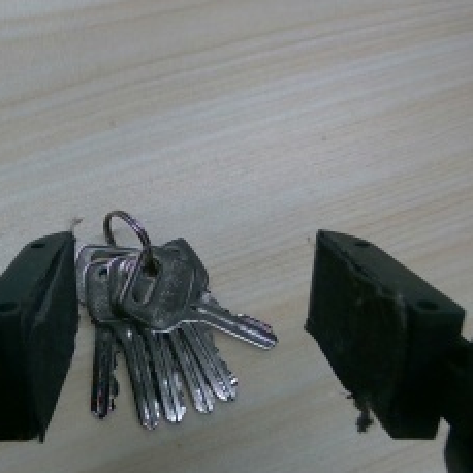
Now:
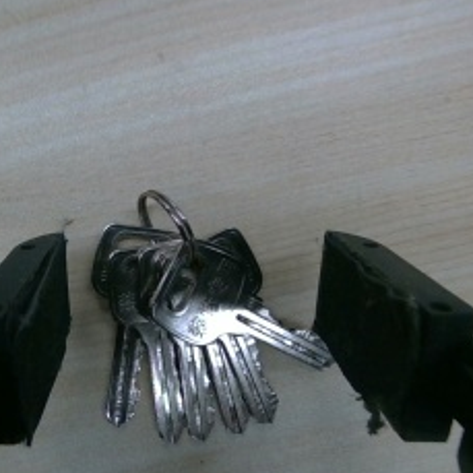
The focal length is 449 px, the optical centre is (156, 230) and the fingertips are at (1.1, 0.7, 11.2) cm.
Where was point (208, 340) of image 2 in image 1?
[170, 329]
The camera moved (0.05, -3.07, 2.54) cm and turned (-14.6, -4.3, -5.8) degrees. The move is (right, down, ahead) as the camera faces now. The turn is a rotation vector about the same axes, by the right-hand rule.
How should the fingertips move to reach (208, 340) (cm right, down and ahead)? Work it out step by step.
Same point in image 1: (170, 329)
Lens distortion: small
Corrected for the turn = (170, 329) rotated by (14.6, 4.3, 5.8) degrees = (199, 216)
Disparity in y = 216 - 340 = -124 px
Pixels from centre = 216 - 230 = -14 px
Depth = (focal length · move down - pixels from centre · move ahead) / disparity = (449 · (-3.07) - (-14) · 2.54) / (-124) = (-1378.43 - (-35.56)) / (-124) = -1342.87 / (-124) = 10.8 cm
Right of the camera = (x - centre x) · depth / focal length = (208 - 156) · 10.8 / 449 = 1.3 cm
Down from the camera = (y - centre y) · depth / focal length = (340 - 230) · 10.8 / 449 = 2.6 cm
From the fingertips = (right, down, depth) - fingertips = (1.3, 2.6, 10.8) - (1.1, 0.7, 11.2) = (0.2, 1.9, -0.4) cm
Is that point where the fingertips would close? maybe
